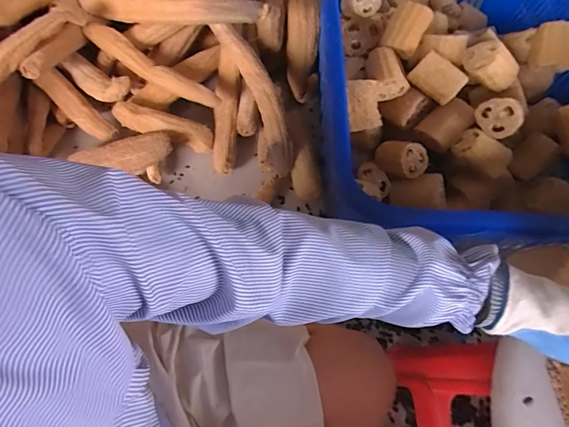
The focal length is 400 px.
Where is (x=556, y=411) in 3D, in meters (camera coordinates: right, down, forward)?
(0.222, 0.163, 0.380)

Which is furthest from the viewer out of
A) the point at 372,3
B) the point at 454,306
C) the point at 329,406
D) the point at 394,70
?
the point at 372,3

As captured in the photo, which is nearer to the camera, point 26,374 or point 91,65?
point 26,374

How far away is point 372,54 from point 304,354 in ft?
2.06

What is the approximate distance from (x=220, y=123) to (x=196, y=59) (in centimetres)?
18.3

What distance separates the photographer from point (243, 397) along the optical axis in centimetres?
41.8

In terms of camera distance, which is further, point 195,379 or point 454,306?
point 195,379

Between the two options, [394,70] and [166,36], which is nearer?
[394,70]

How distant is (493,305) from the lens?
345mm

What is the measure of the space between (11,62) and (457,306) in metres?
0.99

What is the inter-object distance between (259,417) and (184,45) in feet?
3.11

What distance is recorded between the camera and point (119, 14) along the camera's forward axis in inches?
38.52

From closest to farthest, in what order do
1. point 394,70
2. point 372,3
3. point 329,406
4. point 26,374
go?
point 26,374
point 329,406
point 394,70
point 372,3

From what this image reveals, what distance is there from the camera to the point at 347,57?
901mm

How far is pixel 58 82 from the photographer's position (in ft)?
3.12

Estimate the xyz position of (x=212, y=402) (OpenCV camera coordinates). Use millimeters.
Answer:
(-76, 191, 420)

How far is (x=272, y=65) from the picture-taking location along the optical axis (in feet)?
3.59

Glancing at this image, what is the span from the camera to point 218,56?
103.2 centimetres

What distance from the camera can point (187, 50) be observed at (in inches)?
41.97

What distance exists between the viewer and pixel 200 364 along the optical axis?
424mm

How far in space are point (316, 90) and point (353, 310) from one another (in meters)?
0.90

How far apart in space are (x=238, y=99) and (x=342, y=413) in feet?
2.72

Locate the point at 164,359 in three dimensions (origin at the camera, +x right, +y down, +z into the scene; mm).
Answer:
(-130, 155, 432)
